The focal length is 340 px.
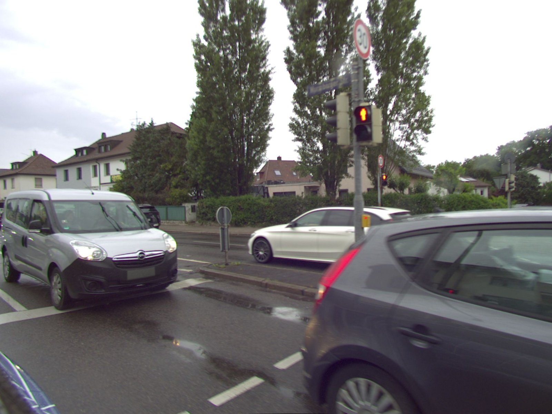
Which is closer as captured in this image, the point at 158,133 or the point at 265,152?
the point at 265,152

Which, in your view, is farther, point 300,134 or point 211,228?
point 211,228

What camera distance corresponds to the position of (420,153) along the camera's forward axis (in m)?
17.8

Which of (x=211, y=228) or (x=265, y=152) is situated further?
(x=265, y=152)

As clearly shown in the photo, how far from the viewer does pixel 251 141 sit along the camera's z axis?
21247mm

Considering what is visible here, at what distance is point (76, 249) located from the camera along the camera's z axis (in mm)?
5203

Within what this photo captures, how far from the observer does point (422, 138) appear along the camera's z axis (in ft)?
62.1

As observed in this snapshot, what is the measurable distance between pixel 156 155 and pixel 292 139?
41.9 feet

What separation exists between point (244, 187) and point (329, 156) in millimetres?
6888

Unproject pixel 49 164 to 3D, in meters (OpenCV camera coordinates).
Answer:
(-38.83, -7.20, 61.14)

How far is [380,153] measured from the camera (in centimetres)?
1934

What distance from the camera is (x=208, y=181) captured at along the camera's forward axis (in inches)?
840

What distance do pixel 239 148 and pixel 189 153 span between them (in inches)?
127

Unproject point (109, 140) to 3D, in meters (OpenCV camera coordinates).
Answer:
(-22.38, -8.66, 47.68)

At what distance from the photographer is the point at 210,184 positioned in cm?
2148

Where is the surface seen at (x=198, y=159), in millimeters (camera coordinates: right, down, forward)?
(-4573, -2719, 20760)

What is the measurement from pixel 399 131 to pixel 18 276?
1736 centimetres

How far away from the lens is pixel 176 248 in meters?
6.11

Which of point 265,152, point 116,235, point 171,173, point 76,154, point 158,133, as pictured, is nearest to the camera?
point 116,235

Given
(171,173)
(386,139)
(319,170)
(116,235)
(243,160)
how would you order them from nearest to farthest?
(116,235)
(386,139)
(319,170)
(243,160)
(171,173)

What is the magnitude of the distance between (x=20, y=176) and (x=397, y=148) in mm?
59730

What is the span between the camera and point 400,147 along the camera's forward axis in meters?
17.3

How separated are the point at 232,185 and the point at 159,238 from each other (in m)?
16.6
